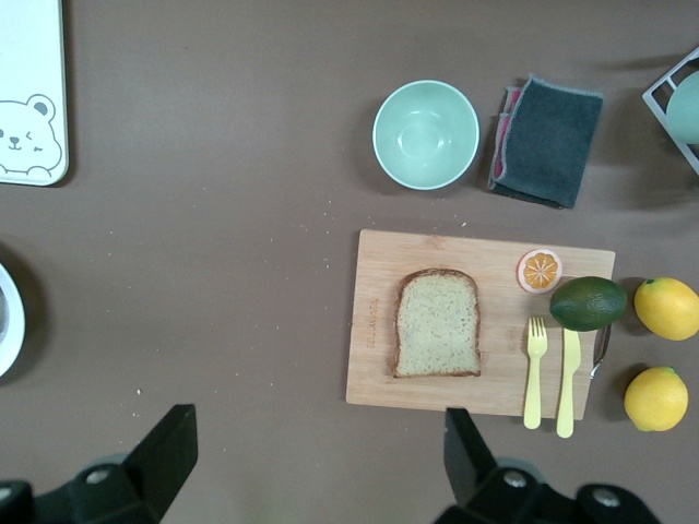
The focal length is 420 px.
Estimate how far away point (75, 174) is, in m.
0.540
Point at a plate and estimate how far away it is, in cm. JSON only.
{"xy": [11, 300], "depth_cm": 53.7}
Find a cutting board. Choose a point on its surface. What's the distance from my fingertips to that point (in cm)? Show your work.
Where the fingertips would meet: pixel (324, 417), depth ≈ 16.4 cm
Cutting board: pixel (389, 255), depth ≈ 54.3 cm
Forward = object depth - fingertip depth = 54.3 - 16.4 = 37.9 cm
Right of the fingertips ≈ 5.8 cm
Down from the fingertips ≈ -7.0 cm
Total distance = √(forward² + right² + down²) = √(37.9² + 5.8² + (-7.0)²) = 39.0 cm
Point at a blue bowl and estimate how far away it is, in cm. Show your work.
Pixel: (426, 124)
Opposite edges: (425, 80), (425, 189)
Span in pixels = 189 - 80 = 109 px
True span ≈ 12.2 cm
Distance = focal length × true span / span in pixels = 420 × 12.2 / 109 = 47.0 cm
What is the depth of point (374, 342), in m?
0.563
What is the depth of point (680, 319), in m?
0.508
